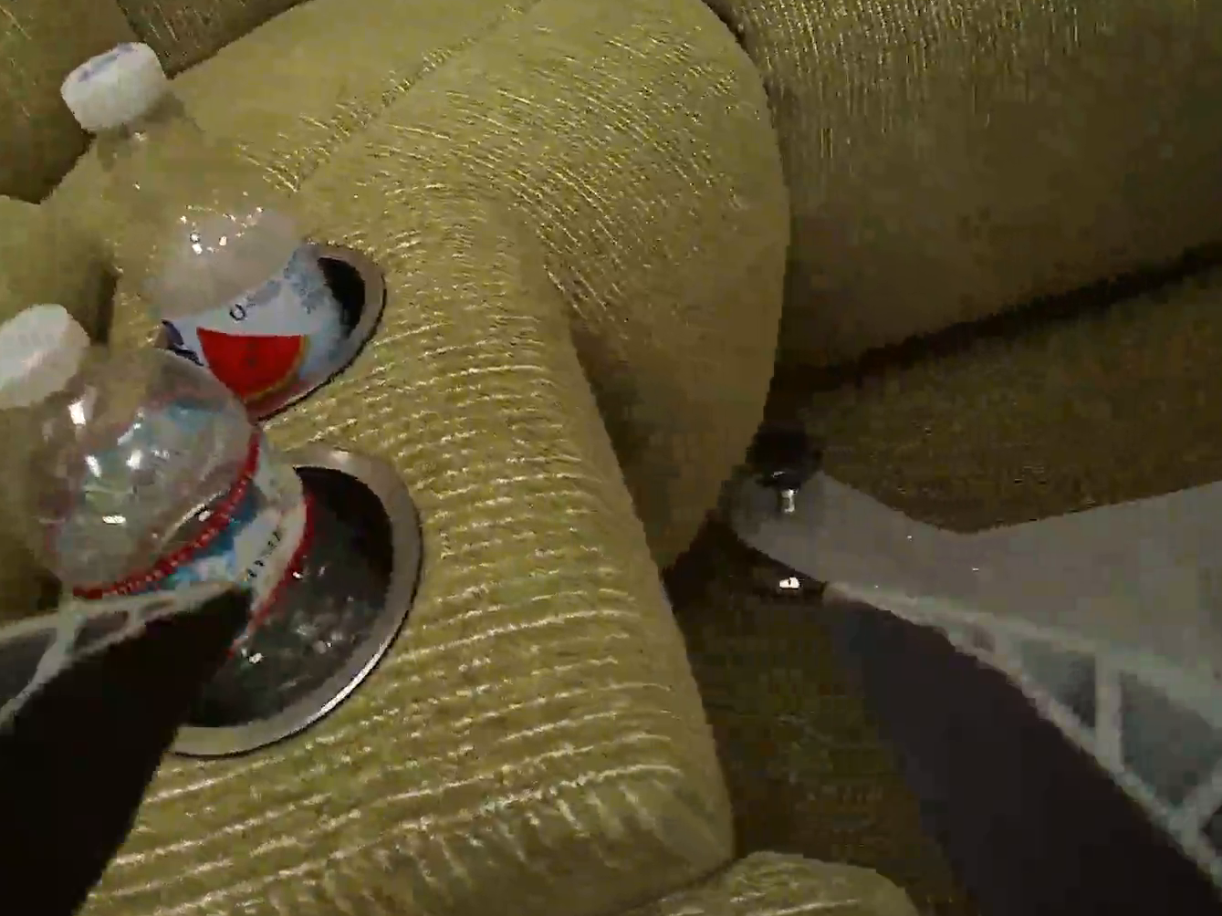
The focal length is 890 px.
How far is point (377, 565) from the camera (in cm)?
27.0
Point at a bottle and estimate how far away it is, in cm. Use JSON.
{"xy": [212, 245], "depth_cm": 31.7}
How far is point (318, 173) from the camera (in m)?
0.580
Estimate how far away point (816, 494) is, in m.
0.780
